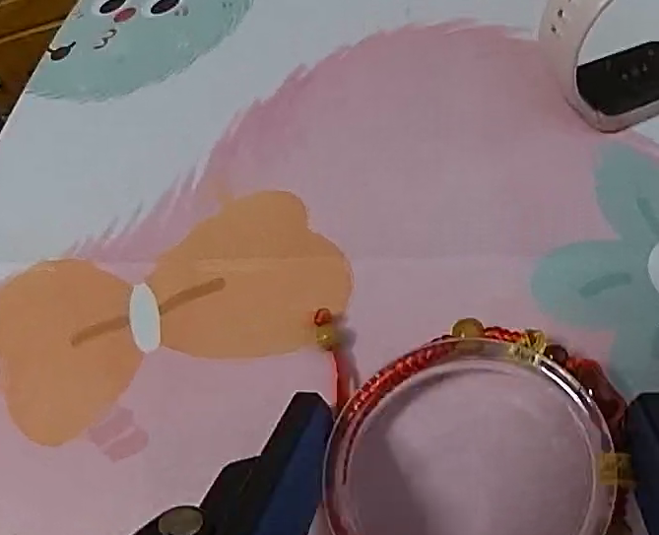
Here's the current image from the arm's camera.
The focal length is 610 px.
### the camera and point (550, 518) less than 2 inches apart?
no

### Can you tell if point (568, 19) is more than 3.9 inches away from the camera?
yes

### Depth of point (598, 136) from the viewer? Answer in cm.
Point (598, 136) sits about 15.9 centimetres away.

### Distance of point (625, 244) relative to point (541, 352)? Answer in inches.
The distance is about 1.6 inches.

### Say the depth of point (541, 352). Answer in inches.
I'd estimate 4.9 inches.

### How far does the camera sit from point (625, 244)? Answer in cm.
Depth: 13.9 centimetres.

